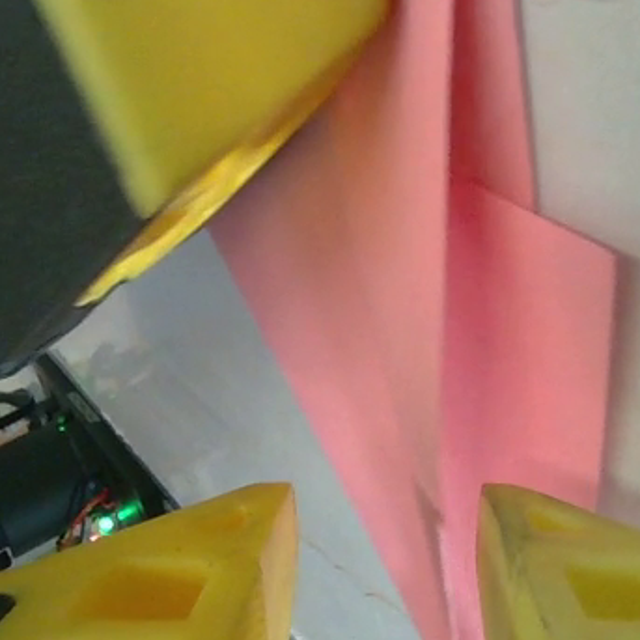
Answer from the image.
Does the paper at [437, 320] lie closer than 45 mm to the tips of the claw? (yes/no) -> yes
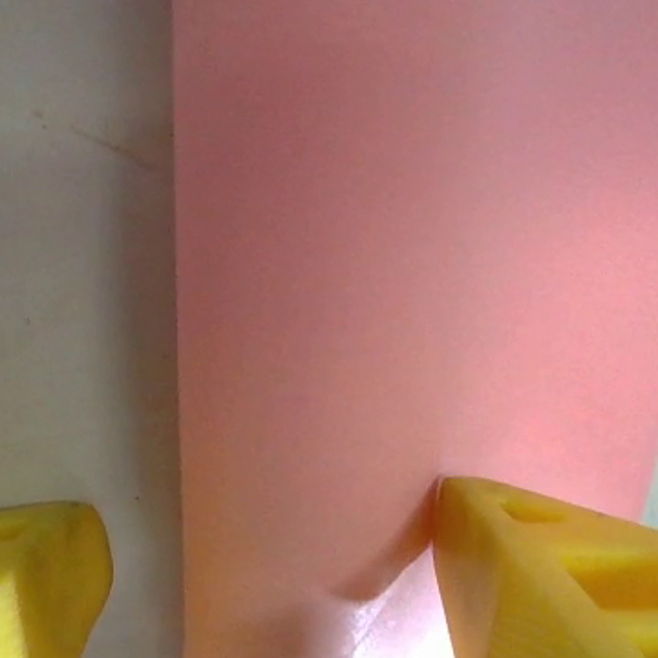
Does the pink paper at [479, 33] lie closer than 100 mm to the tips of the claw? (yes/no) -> yes
